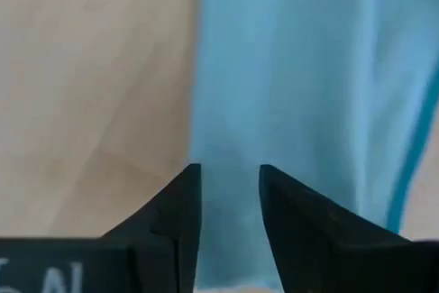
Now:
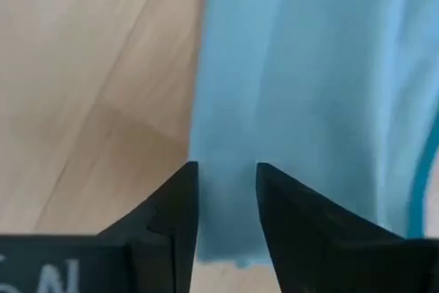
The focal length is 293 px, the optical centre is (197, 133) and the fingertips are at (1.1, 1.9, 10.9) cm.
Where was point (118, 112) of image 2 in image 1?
[116, 158]
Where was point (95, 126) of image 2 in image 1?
[94, 170]
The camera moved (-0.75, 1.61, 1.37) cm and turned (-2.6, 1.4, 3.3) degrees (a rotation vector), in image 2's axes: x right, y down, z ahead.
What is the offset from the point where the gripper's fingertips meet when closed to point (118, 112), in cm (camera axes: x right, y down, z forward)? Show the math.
In image 1: (116, 158)
Lens distortion: small
With the camera's turn undone = (116, 158) rotated by (2.6, -1.4, -3.3) degrees = (110, 150)
Shift in y = 150 − 112 = 38 px
Pixels from centre = 150 − 133 = 17 px
Depth = (focal length × move down − pixels from centre × move ahead) ÷ shift = (293 × 1.61 − 17 × 1.37) ÷ 38 = (471.73 − 23.29) ÷ 38 = 448.44 ÷ 38 = 11.8 cm
Right of the camera = (x − centre x) × depth ÷ focal length = (118 − 197) × 11.8 ÷ 293 = -3.2 cm
Down from the camera = (y − centre y) × depth ÷ focal length = (112 − 133) × 11.8 ÷ 293 = -0.8 cm
From the fingertips = (right, down, depth) − fingertips = (-3.2, -0.8, 11.8) − (1.1, 1.9, 10.9) = (-4.3, -2.7, 0.9) cm
Is that point where the fingertips would close? no
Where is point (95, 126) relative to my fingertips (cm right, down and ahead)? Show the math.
In image 1: (94, 170)
Lens distortion: small
With the camera's turn undone = (94, 170) rotated by (2.6, -1.4, -3.3) degrees = (88, 163)
Shift in y = 163 − 126 = 37 px
Pixels from centre = 163 − 133 = 30 px
Depth = (focal length × move down − pixels from centre × move ahead) ÷ shift = (293 × 1.61 − 30 × 1.37) ÷ 37 = (471.73 − 41.1) ÷ 37 = 430.63 ÷ 37 = 11.6 cm
Right of the camera = (x − centre x) × depth ÷ focal length = (95 − 197) × 11.6 ÷ 293 = -4.0 cm
Down from the camera = (y − centre y) × depth ÷ focal length = (126 − 133) × 11.6 ÷ 293 = -0.3 cm
From the fingertips = (right, down, depth) − fingertips = (-4.0, -0.3, 11.6) − (1.1, 1.9, 10.9) = (-5.1, -2.2, 0.7) cm
Is that point where the fingertips would close? no
